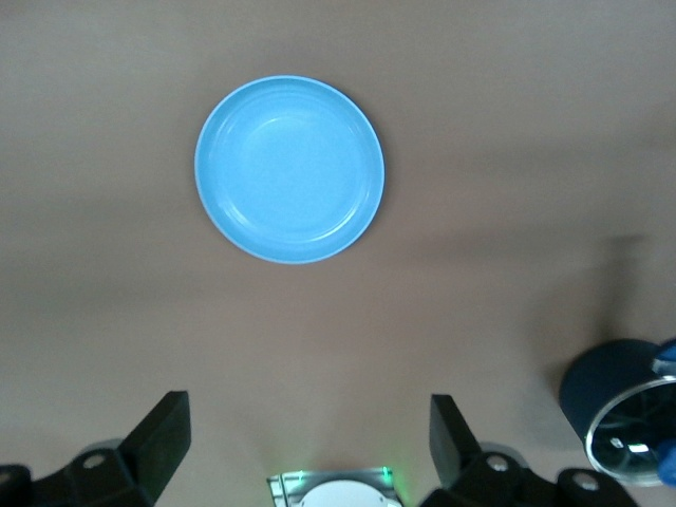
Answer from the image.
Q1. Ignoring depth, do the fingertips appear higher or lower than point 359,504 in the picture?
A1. In the picture, the fingertips appear higher than point 359,504.

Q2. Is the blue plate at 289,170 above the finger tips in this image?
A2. Yes.

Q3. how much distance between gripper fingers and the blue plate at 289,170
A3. Something like 12.7in.

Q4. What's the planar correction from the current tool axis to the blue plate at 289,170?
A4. Move the gripper 1.6in to the left and 4.7in up.

